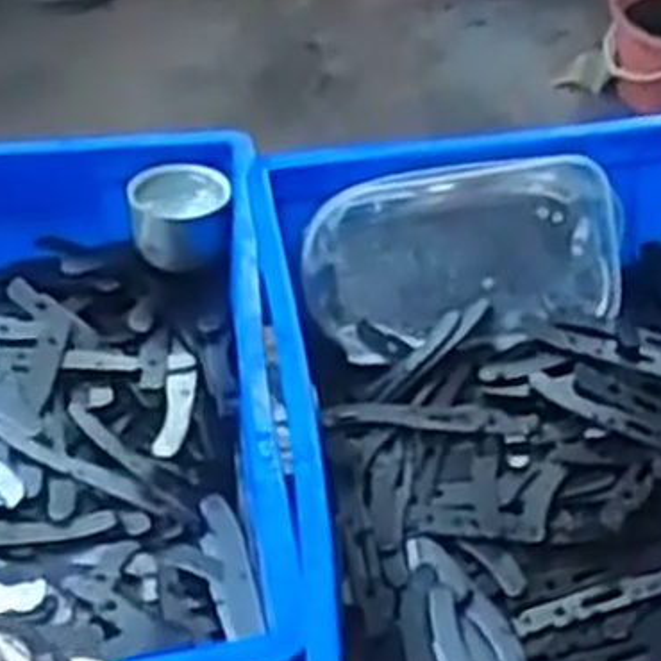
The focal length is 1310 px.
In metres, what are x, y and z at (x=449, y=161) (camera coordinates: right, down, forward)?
(0.073, -0.104, 0.805)

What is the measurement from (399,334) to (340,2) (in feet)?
5.385

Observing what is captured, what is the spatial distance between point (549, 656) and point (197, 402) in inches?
9.49

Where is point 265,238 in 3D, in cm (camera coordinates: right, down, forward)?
(-3.7, -5.3, 75.9)

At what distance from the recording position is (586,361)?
777 mm

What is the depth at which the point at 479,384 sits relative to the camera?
0.780 m

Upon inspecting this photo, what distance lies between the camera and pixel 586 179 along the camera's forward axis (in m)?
0.797

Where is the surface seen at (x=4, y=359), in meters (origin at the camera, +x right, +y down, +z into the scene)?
(-0.190, 0.017, 0.777)

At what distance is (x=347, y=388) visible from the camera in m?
0.807

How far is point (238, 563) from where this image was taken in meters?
0.703

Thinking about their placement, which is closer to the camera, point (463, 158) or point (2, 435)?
point (2, 435)

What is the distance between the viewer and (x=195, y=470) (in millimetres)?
728

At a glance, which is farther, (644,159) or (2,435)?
(644,159)

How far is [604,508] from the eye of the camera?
726 millimetres

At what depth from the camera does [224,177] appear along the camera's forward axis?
2.692 feet

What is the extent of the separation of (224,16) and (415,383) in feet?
5.627

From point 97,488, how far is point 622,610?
0.953 ft

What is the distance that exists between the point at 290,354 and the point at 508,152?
0.678 feet

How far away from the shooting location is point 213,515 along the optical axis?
71.3 centimetres

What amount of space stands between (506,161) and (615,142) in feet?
0.248

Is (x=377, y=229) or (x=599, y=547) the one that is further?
(x=377, y=229)
